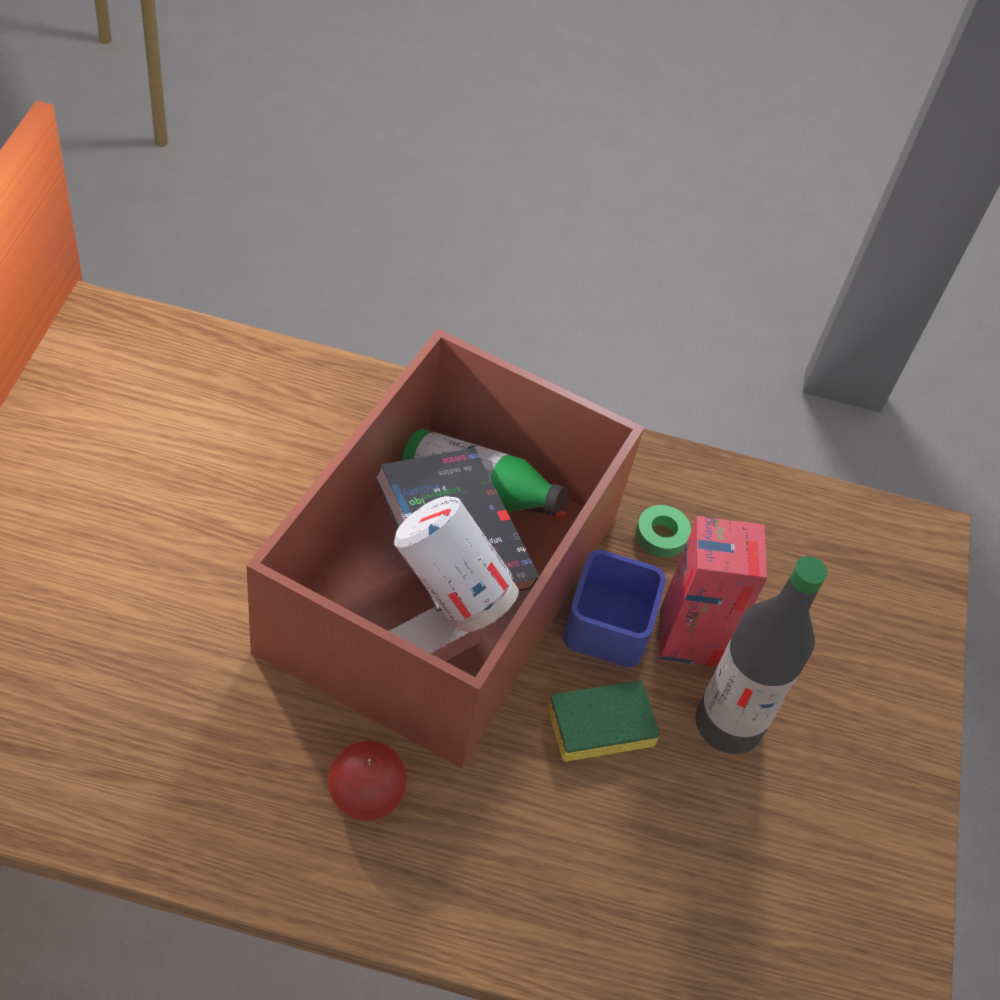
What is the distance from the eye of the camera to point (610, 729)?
147.0 centimetres

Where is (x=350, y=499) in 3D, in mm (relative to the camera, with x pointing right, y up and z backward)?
(-165, 1, -1545)

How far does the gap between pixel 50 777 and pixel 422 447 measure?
537 millimetres

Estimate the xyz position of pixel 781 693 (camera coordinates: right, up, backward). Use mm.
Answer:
(281, -193, -1400)

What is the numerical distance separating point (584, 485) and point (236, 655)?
44.5cm

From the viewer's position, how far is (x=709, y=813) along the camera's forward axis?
1456mm

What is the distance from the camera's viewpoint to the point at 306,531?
1457 millimetres

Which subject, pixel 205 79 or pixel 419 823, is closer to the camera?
pixel 419 823

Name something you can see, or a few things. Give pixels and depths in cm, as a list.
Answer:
- sponge [603, 720]: 147.5 cm
- jar [457, 564]: 136.0 cm

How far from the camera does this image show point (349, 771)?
1363mm

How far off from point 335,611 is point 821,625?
591 mm

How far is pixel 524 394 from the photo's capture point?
1577mm

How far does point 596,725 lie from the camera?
147.1 cm

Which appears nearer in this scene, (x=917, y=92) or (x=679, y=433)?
(x=679, y=433)

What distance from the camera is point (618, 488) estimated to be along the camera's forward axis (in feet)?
5.15

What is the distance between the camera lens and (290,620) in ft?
4.61

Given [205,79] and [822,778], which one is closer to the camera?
[822,778]

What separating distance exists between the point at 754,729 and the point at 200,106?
7.342 feet
